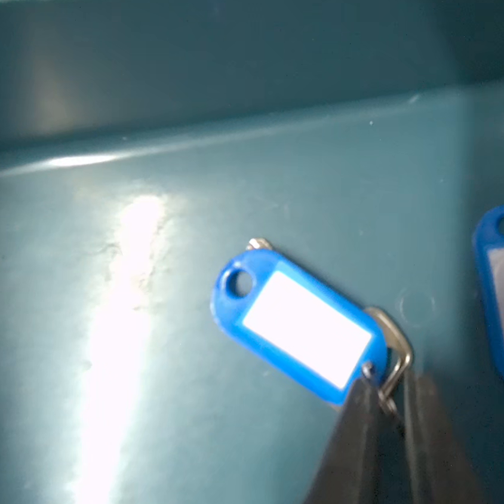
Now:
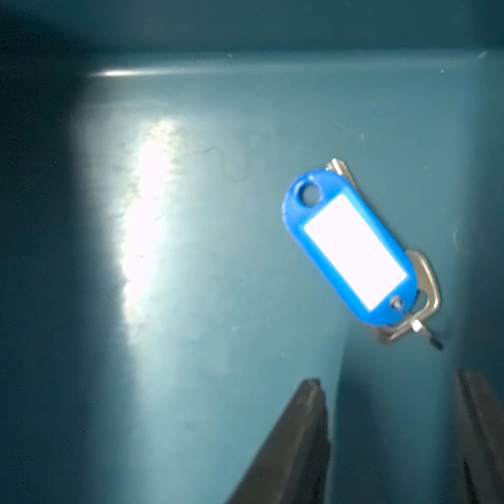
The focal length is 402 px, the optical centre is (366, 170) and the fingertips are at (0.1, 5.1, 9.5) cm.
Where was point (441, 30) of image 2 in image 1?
[370, 79]
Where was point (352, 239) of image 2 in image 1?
[301, 316]
